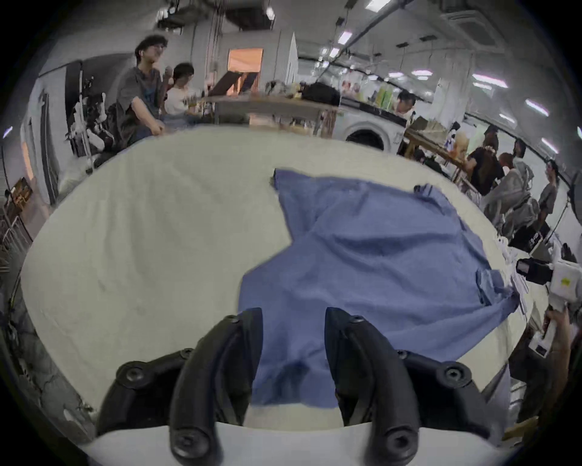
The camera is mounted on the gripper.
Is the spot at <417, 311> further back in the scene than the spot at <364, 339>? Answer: Yes.
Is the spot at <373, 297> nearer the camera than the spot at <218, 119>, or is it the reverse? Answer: The spot at <373, 297>.
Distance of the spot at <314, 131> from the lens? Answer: 118.3 cm.
